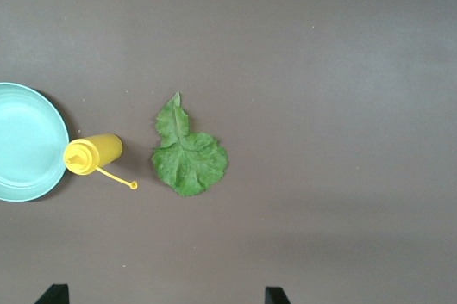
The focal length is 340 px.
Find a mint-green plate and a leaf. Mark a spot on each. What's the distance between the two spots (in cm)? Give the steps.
Mint-green plate: at (9, 133), depth ≈ 56.7 cm
Leaf: at (190, 162), depth ≈ 56.5 cm
Offset across the image ≈ 31.5 cm
Depth offset = 56.7 − 56.5 = 0.2 cm
Distance = √(offset across the image² + depth offset²) = √(31.5² + 0.2²) = 31.5 cm
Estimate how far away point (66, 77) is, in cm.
55.2
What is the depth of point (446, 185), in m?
0.570
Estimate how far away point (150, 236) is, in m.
0.601
